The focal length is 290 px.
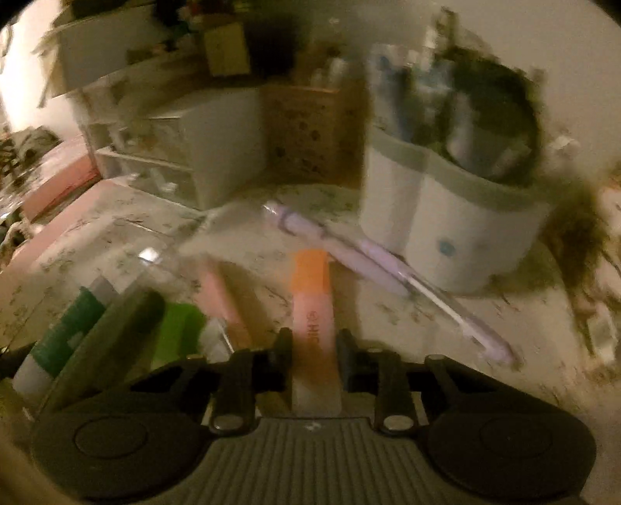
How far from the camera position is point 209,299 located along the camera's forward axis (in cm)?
18.4

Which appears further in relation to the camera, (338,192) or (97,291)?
(338,192)

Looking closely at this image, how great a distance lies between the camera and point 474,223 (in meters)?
0.142

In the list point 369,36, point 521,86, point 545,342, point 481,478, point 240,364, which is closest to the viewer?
point 481,478

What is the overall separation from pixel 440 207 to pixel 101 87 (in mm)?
294

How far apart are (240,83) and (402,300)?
0.245 metres

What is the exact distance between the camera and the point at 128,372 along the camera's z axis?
0.482 feet

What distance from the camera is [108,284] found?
16.6 cm

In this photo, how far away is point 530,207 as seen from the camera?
132 millimetres

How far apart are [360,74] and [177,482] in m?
0.301

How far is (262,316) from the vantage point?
7.22 inches

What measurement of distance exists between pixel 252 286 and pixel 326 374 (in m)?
0.094

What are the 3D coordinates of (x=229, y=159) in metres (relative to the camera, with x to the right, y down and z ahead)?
(-0.077, -0.103, 0.248)

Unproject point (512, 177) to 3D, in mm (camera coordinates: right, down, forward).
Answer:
(117, -54, 133)

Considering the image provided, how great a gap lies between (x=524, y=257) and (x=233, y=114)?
282 millimetres

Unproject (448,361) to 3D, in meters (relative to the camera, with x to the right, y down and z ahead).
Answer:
(0.044, 0.030, 0.083)

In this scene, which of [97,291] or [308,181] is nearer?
[97,291]

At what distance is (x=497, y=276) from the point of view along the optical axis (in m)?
0.197

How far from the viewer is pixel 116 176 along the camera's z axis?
1.031ft

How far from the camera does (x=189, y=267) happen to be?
0.686 feet

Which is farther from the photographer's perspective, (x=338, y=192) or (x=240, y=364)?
(x=338, y=192)

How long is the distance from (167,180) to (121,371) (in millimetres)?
181

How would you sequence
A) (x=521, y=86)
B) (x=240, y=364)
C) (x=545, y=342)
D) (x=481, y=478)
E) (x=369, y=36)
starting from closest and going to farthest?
(x=481, y=478), (x=240, y=364), (x=521, y=86), (x=545, y=342), (x=369, y=36)
